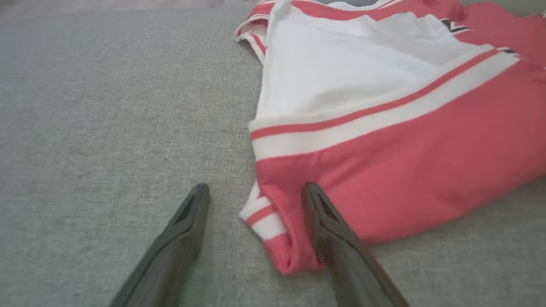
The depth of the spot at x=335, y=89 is 0.124 meters.
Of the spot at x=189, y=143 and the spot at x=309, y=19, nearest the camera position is the spot at x=189, y=143.
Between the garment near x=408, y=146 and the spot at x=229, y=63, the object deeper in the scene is the spot at x=229, y=63.
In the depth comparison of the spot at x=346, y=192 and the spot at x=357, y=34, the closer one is the spot at x=346, y=192.
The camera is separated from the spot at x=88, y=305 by 0.071 meters.
